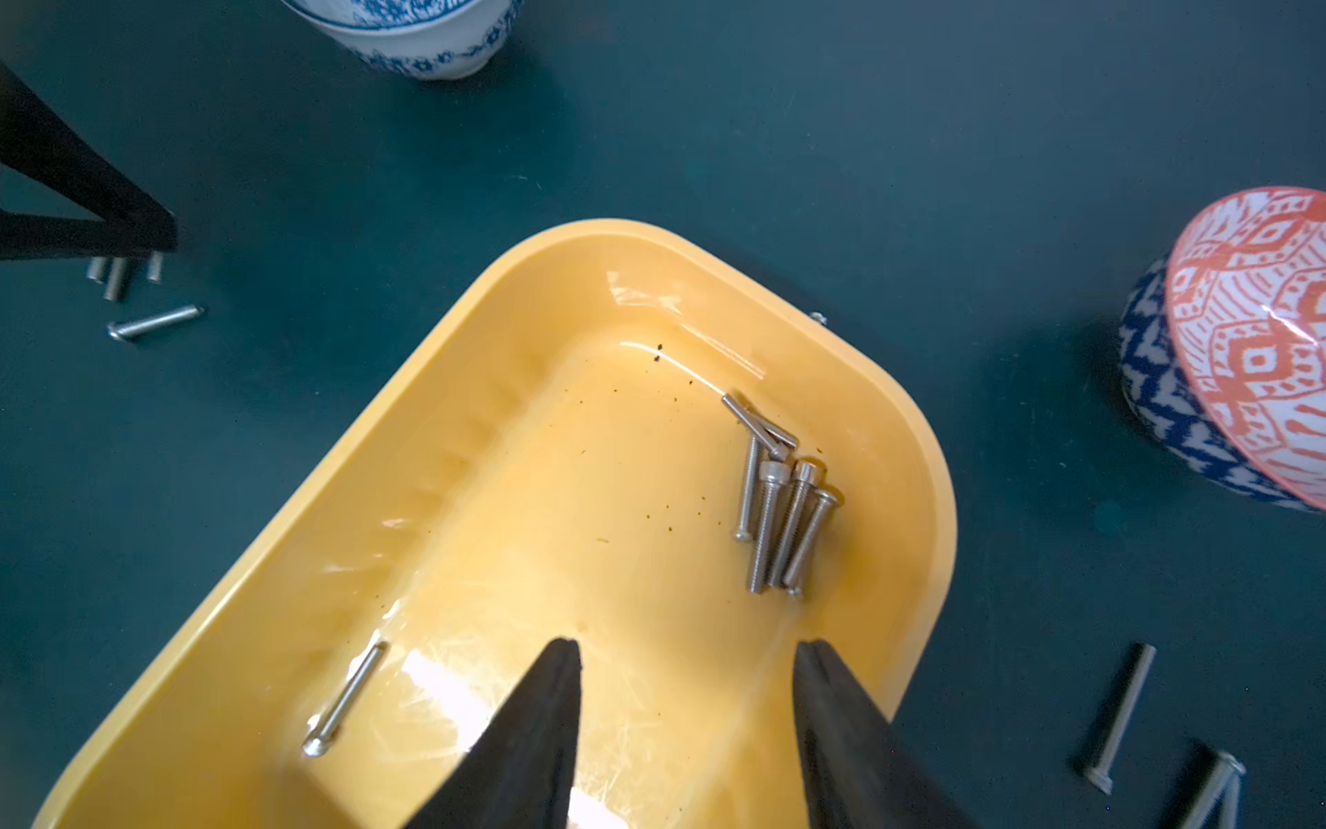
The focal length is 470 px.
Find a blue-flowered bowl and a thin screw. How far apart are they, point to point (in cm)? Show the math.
Blue-flowered bowl: pixel (1157, 392), depth ≈ 17.4 cm
Thin screw: pixel (1098, 772), depth ≈ 17.5 cm
Gap across the image ≈ 13.6 cm
Depth gap = 17.5 − 17.4 = 0.1 cm
Straight-line distance = √(gap across the image² + depth gap²) = √(13.6² + 0.1²) = 13.6 cm
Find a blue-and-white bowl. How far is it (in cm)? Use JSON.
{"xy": [421, 39], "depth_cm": 20.9}
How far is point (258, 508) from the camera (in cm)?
19.6
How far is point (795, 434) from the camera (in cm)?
20.1
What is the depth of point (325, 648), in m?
0.172
